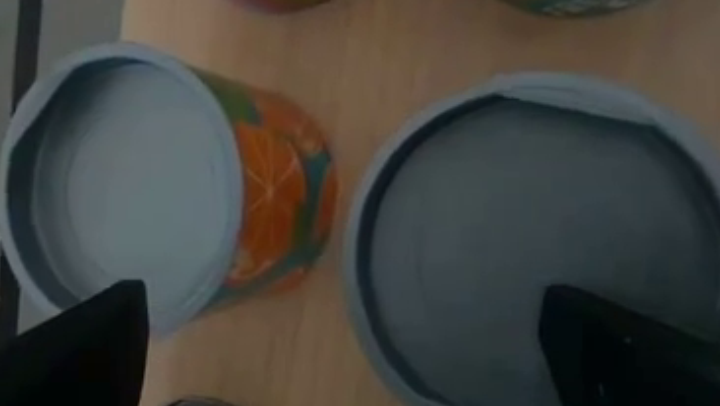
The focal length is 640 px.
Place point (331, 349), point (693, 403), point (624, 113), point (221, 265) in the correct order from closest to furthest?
1. point (693, 403)
2. point (624, 113)
3. point (221, 265)
4. point (331, 349)

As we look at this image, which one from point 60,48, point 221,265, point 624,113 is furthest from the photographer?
point 60,48

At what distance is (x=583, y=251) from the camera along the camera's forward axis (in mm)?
103

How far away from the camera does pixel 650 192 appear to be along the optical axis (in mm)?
100

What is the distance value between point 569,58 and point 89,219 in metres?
0.12

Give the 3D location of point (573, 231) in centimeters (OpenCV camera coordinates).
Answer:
(3.3, 0.5, 10.3)

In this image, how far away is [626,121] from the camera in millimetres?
98

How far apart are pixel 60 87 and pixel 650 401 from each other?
0.12 m

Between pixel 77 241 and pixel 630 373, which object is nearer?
pixel 630 373

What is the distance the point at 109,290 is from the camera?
0.09 metres

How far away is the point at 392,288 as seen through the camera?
0.364ft

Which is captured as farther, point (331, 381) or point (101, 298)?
point (331, 381)

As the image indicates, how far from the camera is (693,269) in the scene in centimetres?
9.8

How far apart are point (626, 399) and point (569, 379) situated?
14 millimetres

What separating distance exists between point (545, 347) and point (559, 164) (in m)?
0.03

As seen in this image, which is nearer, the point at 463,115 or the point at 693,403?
the point at 693,403

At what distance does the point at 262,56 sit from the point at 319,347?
0.08 meters

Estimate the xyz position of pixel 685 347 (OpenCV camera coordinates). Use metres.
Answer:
(0.041, 0.018, 0.084)

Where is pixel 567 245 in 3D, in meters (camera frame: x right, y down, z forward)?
(0.032, 0.007, 0.104)

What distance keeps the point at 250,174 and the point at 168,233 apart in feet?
0.07

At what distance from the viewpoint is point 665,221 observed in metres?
0.10

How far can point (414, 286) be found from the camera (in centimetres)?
11.0

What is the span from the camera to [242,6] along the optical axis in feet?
0.58
